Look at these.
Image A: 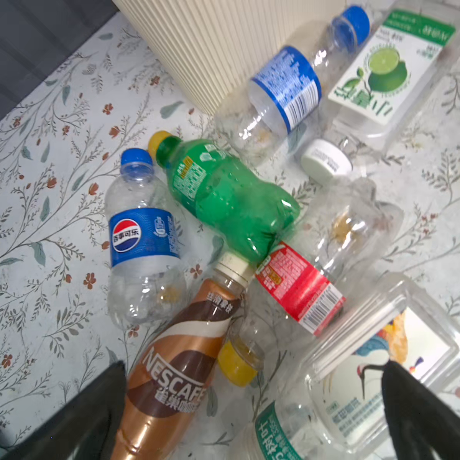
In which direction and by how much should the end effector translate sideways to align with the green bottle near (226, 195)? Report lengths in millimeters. 17 mm left
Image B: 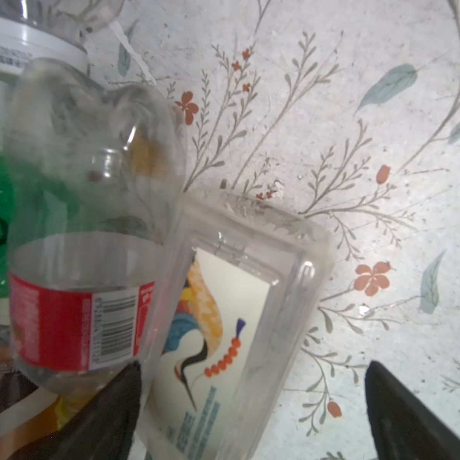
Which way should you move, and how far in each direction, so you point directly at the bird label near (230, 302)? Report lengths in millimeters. 6 mm left and 35 mm up
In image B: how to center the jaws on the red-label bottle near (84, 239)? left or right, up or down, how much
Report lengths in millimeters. 56 mm left and 46 mm up
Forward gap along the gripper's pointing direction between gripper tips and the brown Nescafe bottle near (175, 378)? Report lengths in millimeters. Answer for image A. 55 mm
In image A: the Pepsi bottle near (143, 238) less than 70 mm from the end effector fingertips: No
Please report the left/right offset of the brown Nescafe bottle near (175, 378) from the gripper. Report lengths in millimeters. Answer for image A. 51 mm left
